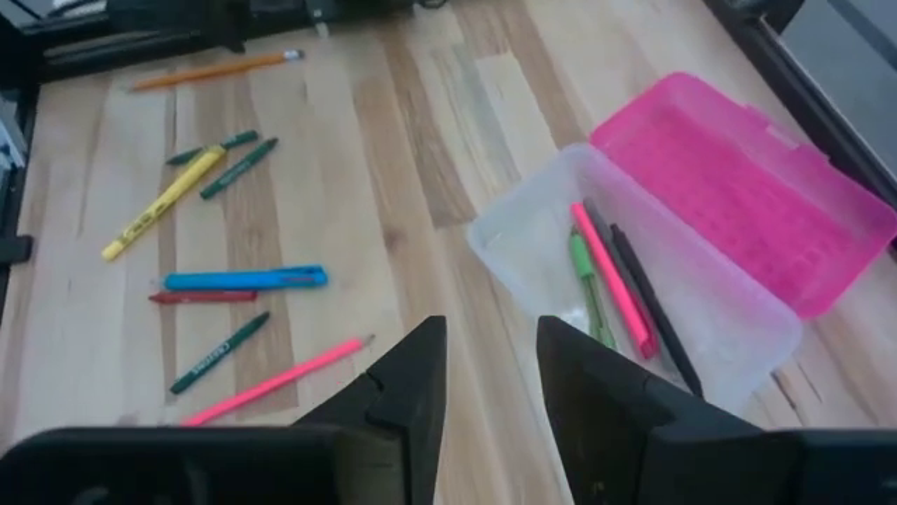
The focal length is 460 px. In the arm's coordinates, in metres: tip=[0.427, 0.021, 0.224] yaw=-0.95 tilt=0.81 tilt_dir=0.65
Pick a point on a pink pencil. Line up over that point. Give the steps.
Pink pencil: pixel (353, 345)
Spot straight below the gripper: (475, 428)
Offset right in the image ≈ -0.092 m
Offset up in the image ≈ 0.059 m
Image right, in the arm's axes = (cos(yaw), sin(yaw)) = (cos(-0.95), sin(-0.95)) = (0.582, -0.813)
Image up, in the arm's axes = (-sin(yaw), cos(yaw)) = (0.813, 0.582)
Move = offset right · image right + offset up · image up = -0.092 · (0.582, -0.813) + 0.059 · (0.813, 0.582) = (-0.006, 0.109) m
Target = tip + move = (0.427, 0.021) + (-0.006, 0.109) = (0.421, 0.130) m
Distance to move = √((-0.006)² + 0.109²) = 0.109 m
Lined up before the move (within 0.02 m)? 0.109 ≥ 0.02, so no
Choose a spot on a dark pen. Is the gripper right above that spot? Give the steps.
Dark pen: pixel (627, 253)
Spot straight below the gripper: (475, 428)
Offset right in the image ≈ 0.124 m
Offset up in the image ≈ 0.128 m
Image right, in the arm's axes = (cos(yaw), sin(yaw)) = (cos(-0.95), sin(-0.95)) = (0.582, -0.813)
Image up, in the arm's axes = (-sin(yaw), cos(yaw)) = (0.813, 0.582)
Move = offset right · image right + offset up · image up = 0.124 · (0.582, -0.813) + 0.128 · (0.813, 0.582) = (0.176, -0.026) m
Target = tip + move = (0.427, 0.021) + (0.176, -0.026) = (0.603, -0.005) m
Distance to move = √(0.176² + (-0.026)²) = 0.178 m
Lined up (within 0.02 m)? 0.178 ≥ 0.02, so no
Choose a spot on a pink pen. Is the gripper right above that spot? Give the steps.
Pink pen: pixel (646, 342)
Spot straight below the gripper: (475, 428)
Offset right in the image ≈ 0.125 m
Offset up in the image ≈ 0.056 m
Image right, in the arm's axes = (cos(yaw), sin(yaw)) = (cos(-0.95), sin(-0.95)) = (0.582, -0.813)
Image up, in the arm's axes = (-sin(yaw), cos(yaw)) = (0.813, 0.582)
Move = offset right · image right + offset up · image up = 0.125 · (0.582, -0.813) + 0.056 · (0.813, 0.582) = (0.118, -0.069) m
Target = tip + move = (0.427, 0.021) + (0.118, -0.069) = (0.545, -0.048) m
Distance to move = √(0.118² + (-0.069)²) = 0.137 m
Lined up (within 0.02 m)? 0.137 ≥ 0.02, so no
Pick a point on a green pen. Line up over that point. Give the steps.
Green pen: pixel (206, 364)
Spot straight below the gripper: (475, 428)
Offset right in the image ≈ -0.203 m
Offset up in the image ≈ 0.046 m
Image right, in the arm's axes = (cos(yaw), sin(yaw)) = (cos(-0.95), sin(-0.95)) = (0.582, -0.813)
Image up, in the arm's axes = (-sin(yaw), cos(yaw)) = (0.813, 0.582)
Move = offset right · image right + offset up · image up = -0.203 · (0.582, -0.813) + 0.046 · (0.813, 0.582) = (-0.081, 0.192) m
Target = tip + move = (0.427, 0.021) + (-0.081, 0.192) = (0.346, 0.213) m
Distance to move = √((-0.081)² + 0.192²) = 0.208 m
Lined up before the move (within 0.02 m)? 0.208 ≥ 0.02, so no
